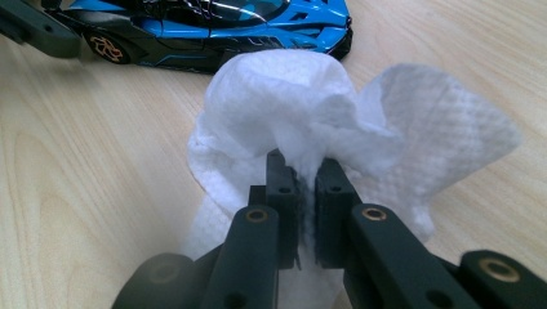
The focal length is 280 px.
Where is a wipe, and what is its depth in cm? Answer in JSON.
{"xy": [410, 131], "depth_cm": 9.3}
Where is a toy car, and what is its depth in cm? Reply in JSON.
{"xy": [183, 35], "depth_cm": 12.9}
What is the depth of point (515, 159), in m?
0.113
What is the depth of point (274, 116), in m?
0.090
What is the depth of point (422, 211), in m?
0.090
